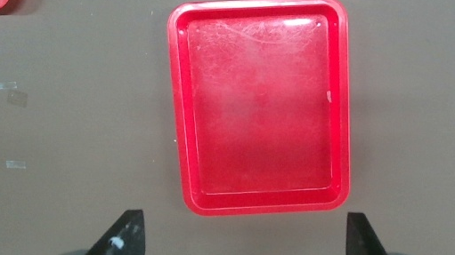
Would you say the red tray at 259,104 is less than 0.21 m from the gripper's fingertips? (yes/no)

No.

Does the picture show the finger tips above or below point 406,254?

Above.

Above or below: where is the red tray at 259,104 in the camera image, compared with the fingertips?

Above.

